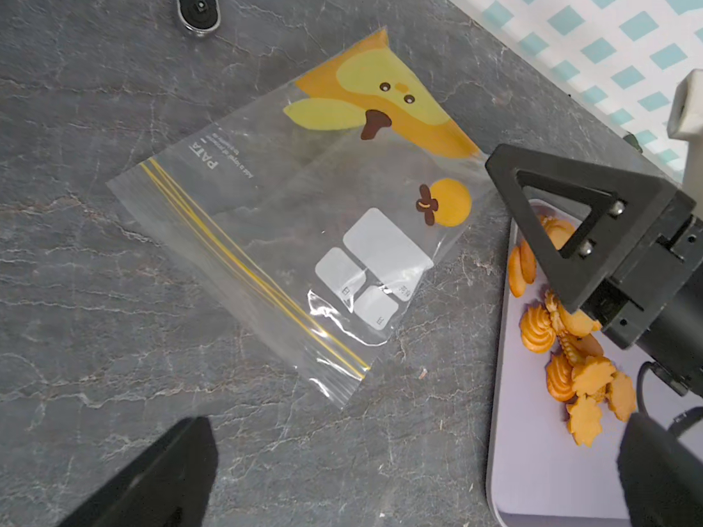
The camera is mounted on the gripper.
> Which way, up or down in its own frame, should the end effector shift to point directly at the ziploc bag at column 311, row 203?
down
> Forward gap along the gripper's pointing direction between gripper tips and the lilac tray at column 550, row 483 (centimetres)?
about 17.0 cm
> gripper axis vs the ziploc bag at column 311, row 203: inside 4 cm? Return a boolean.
false
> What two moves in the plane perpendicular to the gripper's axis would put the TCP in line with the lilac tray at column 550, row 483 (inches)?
4.8 in right, 11.4 in down
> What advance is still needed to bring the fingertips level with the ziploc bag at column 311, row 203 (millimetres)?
about 213 mm
